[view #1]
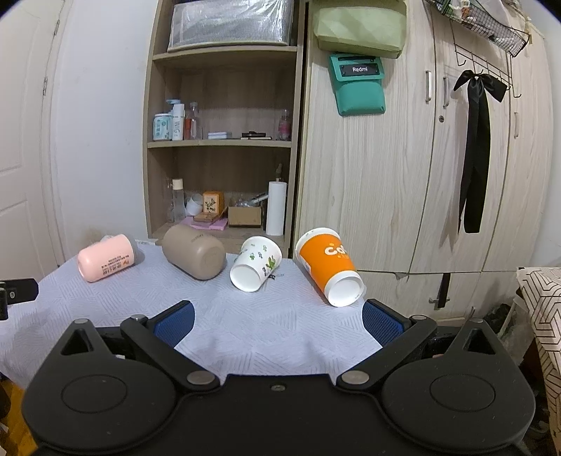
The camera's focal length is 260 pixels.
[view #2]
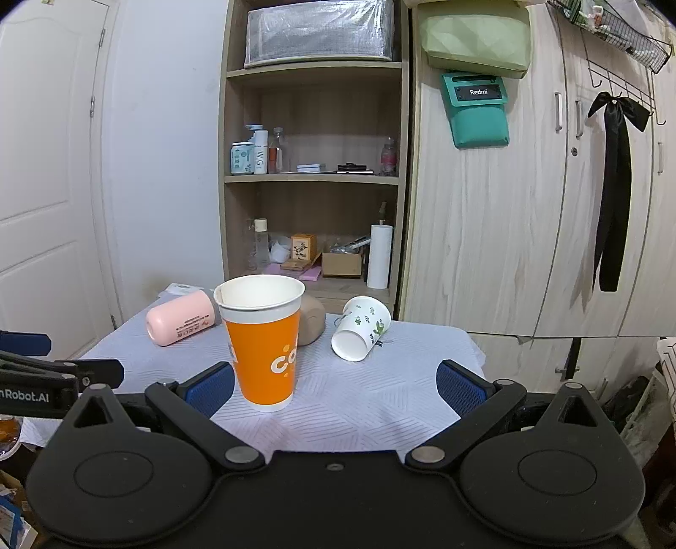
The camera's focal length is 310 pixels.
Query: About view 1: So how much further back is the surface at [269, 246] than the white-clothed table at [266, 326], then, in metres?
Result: 0.106 m
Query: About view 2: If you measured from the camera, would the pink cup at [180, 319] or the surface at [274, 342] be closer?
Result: The surface at [274, 342]
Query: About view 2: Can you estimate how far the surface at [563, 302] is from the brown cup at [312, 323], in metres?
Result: 0.694 m
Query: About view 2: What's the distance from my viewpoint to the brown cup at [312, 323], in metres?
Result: 0.439 m
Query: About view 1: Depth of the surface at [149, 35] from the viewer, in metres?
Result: 0.838 m
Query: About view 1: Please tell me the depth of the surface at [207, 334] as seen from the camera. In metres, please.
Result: 0.308 m
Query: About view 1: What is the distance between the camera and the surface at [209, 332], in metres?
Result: 0.311 m
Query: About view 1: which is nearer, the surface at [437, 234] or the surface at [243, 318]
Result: The surface at [243, 318]
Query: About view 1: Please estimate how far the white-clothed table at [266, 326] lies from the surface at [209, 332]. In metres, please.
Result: 0.075 m
